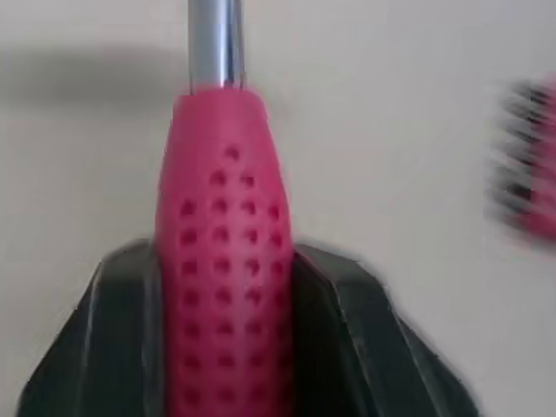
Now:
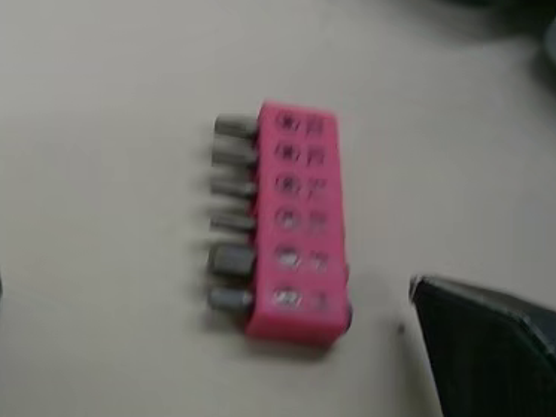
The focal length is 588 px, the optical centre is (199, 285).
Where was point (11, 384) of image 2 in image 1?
hidden
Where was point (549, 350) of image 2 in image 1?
on the gripper
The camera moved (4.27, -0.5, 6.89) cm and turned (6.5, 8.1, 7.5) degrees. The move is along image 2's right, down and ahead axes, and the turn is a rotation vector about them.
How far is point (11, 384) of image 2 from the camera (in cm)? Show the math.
In image 1: hidden, so can't triangulate
Depth by eye ≈ 10.9 cm
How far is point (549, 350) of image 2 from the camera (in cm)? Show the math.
In image 1: it moves with the camera, so can't triangulate
Depth by eye ≈ 6.5 cm
